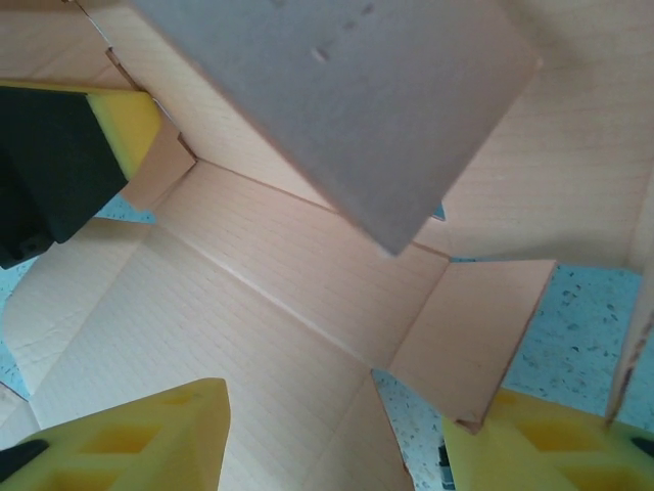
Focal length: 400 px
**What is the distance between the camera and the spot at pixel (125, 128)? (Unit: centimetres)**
15.9 cm

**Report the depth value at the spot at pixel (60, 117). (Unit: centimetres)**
14.0 cm

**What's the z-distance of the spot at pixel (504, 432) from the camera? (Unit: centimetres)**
6.6 cm

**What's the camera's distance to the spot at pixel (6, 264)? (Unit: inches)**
5.9 in

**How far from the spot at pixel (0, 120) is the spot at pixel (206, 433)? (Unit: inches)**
4.9 in

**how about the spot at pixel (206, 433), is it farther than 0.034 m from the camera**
Yes

